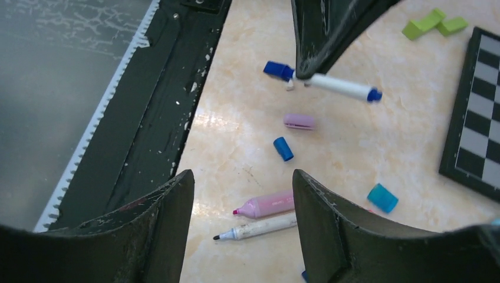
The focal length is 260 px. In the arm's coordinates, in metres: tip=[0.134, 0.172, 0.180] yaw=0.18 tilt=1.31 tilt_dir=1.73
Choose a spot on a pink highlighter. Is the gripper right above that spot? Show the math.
Pink highlighter: pixel (267, 204)
Going straight down, the gripper lands at: (233, 221)
Gap right in the image ≈ 0.039 m
Gap up in the image ≈ 0.018 m
Image right, in the arm's axes = (cos(yaw), sin(yaw)) = (cos(0.18), sin(0.18)) = (0.984, 0.179)
Image up, in the arm's axes = (-sin(yaw), cos(yaw)) = (-0.179, 0.984)
Move = gap right × image right + gap up × image up = 0.039 × (0.984, 0.179) + 0.018 × (-0.179, 0.984) = (0.035, 0.025) m
Goal = tip + move = (0.134, 0.172) + (0.035, 0.025) = (0.169, 0.197) m
Length of the move = √(0.035² + 0.025²) = 0.043 m
Lined up (within 0.02 m)? 0.043 ≥ 0.02, so no
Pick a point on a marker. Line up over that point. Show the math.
Marker: pixel (363, 92)
Going straight down, the gripper lands at: (233, 221)
Gap right in the image ≈ 0.072 m
Gap up in the image ≈ 0.051 m
Image right, in the arm's axes = (cos(yaw), sin(yaw)) = (cos(0.18), sin(0.18)) = (0.984, 0.179)
Image up, in the arm's axes = (-sin(yaw), cos(yaw)) = (-0.179, 0.984)
Move = gap right × image right + gap up × image up = 0.072 × (0.984, 0.179) + 0.051 × (-0.179, 0.984) = (0.062, 0.063) m
Goal = tip + move = (0.134, 0.172) + (0.062, 0.063) = (0.196, 0.235) m
Length of the move = √(0.062² + 0.063²) = 0.088 m
Already lined up (within 0.02 m)? 0.088 ≥ 0.02, so no
